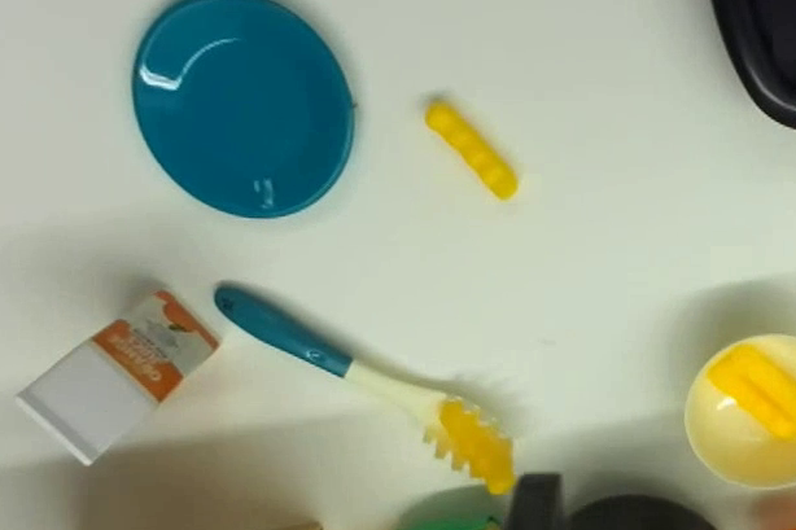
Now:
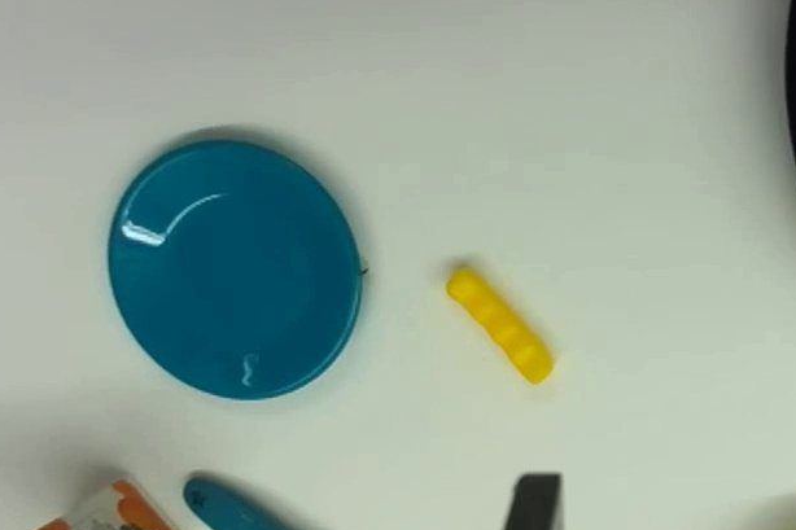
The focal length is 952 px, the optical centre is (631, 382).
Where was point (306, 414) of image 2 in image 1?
[314, 229]
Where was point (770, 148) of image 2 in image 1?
out of view
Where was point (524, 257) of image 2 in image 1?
[488, 91]
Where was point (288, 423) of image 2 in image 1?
[299, 237]
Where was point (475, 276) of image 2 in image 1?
[449, 109]
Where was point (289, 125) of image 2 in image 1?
out of view
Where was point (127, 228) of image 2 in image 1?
[145, 75]
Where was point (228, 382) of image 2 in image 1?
[245, 204]
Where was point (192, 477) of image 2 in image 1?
[220, 286]
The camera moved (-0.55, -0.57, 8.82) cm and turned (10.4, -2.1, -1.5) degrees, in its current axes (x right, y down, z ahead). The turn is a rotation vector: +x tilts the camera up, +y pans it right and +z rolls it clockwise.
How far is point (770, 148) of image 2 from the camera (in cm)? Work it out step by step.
Match in image 1: out of view, so can't triangulate
Estimated depth ≈ 35.1 cm
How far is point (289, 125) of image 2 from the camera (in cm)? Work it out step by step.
Match in image 1: out of view, so can't triangulate
Estimated depth ≈ 35.6 cm
